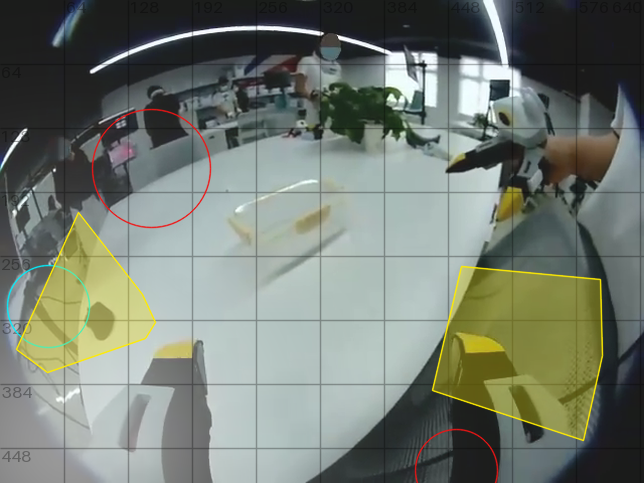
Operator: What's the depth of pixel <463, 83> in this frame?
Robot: roughly 294.0 cm
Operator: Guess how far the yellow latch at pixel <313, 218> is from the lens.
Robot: roughly 29.5 cm
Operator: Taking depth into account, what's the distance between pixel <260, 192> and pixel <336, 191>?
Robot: roughly 25.9 cm
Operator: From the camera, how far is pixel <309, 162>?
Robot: roughly 69.3 cm
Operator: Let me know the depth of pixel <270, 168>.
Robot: roughly 66.6 cm
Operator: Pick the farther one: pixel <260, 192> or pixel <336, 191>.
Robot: pixel <260, 192>
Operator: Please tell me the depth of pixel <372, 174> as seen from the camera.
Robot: roughly 58.9 cm
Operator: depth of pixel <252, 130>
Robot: roughly 252.5 cm
